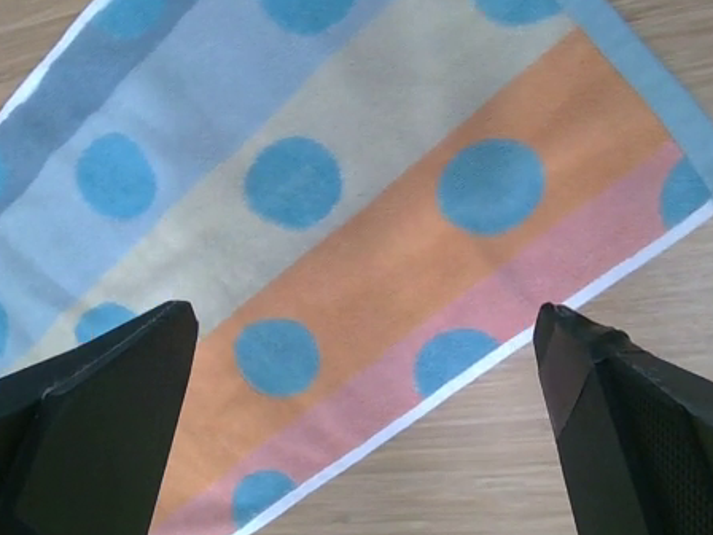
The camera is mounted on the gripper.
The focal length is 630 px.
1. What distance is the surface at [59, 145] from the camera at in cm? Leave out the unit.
31.8
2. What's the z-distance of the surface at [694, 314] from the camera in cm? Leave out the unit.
26.2
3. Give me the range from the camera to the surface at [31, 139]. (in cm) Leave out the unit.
32.1
